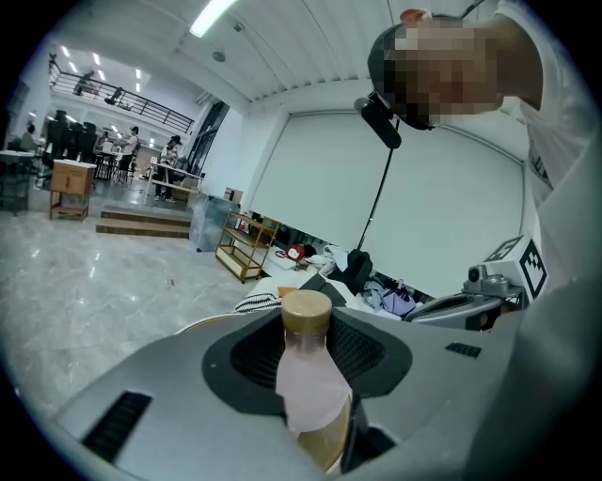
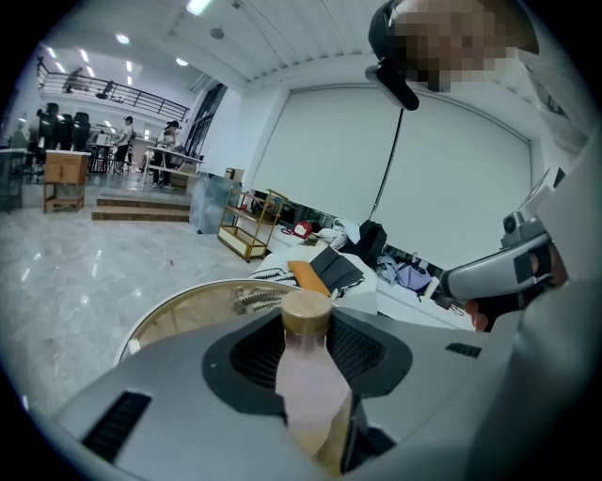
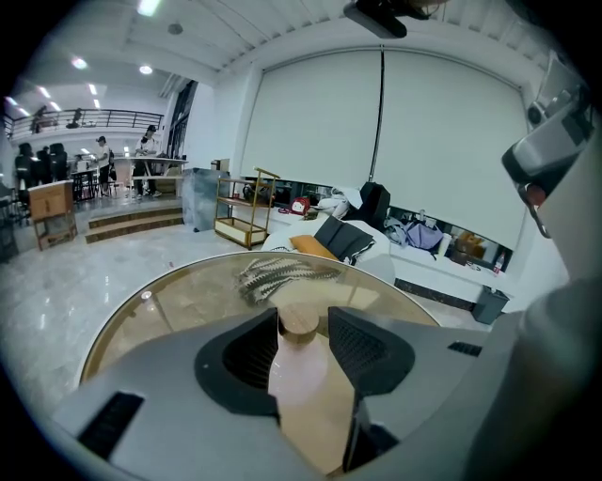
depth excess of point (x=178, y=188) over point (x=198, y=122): 40 cm
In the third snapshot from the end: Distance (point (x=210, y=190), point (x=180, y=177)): 91 cm
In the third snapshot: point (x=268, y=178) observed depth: 168 cm
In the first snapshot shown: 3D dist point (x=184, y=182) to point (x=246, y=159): 173 cm
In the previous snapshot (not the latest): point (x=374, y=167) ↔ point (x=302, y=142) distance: 97 cm
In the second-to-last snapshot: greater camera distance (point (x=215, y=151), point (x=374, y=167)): point (x=215, y=151)
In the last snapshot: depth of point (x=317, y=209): 125 cm
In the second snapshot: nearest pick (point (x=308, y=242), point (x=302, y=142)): point (x=308, y=242)
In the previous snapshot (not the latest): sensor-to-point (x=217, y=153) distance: 227 cm
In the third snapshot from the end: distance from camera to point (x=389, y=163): 129 cm
